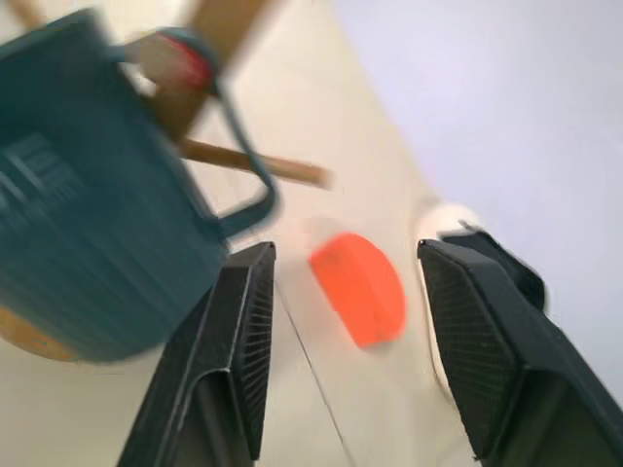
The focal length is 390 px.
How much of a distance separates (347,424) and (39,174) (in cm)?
26.7

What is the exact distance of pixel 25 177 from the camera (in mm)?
103

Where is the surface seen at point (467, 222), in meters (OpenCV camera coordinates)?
(0.204, -0.014, 0.484)

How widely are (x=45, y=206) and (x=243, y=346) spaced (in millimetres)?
81

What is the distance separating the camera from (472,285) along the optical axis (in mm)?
70

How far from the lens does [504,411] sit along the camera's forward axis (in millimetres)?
61

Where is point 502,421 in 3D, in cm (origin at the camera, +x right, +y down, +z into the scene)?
(3.2, 3.1, 6.2)

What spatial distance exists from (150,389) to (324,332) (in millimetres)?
276

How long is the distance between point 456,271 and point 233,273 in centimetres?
4.4

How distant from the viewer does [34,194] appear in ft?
0.345

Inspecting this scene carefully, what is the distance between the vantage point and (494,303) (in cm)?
6.5

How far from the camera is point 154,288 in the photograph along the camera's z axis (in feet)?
0.468

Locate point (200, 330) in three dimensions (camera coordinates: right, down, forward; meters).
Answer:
(-0.018, 0.016, 0.064)

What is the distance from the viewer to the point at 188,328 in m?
0.065

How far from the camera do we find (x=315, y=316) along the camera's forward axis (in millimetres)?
327

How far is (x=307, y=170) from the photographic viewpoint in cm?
17.5

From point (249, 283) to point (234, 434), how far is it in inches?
1.02
